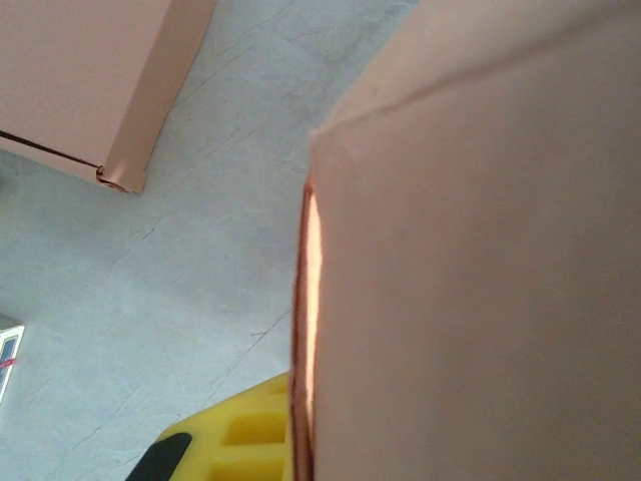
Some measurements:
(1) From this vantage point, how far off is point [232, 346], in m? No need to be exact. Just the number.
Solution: 0.21
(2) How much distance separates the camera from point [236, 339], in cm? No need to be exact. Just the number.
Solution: 21
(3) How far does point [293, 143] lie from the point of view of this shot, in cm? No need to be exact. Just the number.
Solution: 21
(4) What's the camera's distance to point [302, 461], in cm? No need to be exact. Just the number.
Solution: 6
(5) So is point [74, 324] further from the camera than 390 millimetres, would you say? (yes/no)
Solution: no
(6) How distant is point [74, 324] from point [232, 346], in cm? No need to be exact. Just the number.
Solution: 8
